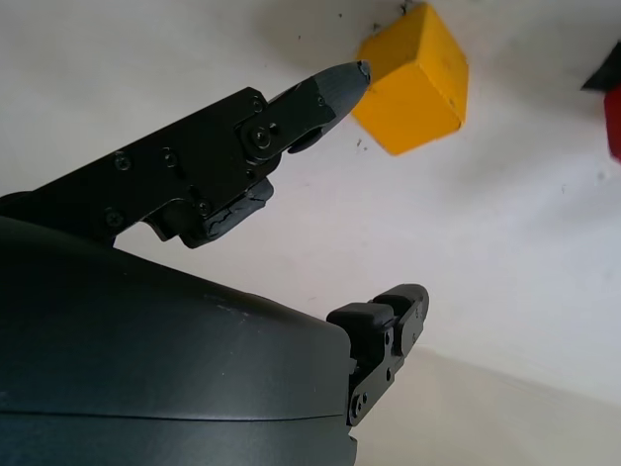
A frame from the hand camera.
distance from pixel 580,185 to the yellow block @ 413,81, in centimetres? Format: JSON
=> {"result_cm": 16.9}
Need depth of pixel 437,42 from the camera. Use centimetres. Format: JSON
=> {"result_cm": 19.2}
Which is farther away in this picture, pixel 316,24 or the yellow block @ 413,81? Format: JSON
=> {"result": "pixel 316,24"}
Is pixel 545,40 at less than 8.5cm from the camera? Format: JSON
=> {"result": false}
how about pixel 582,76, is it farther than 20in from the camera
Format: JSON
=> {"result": false}
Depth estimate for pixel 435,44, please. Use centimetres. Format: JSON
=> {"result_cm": 18.9}
